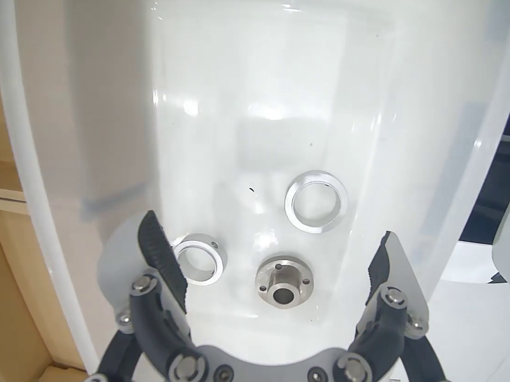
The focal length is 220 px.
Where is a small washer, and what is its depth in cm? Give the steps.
Location: (202, 241)
Endpoints: (185, 236), (216, 280)
Size in pixels = √((216 − 185)² + (280 − 236)²) = 54 px
Actual size ≈ 5.0 cm
Distance from the camera = focal length × actual size / size in pixels = 220 × 5.0 / 54 = 20.4 cm
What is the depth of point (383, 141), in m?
0.166
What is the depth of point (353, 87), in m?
0.155
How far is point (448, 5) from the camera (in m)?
0.131
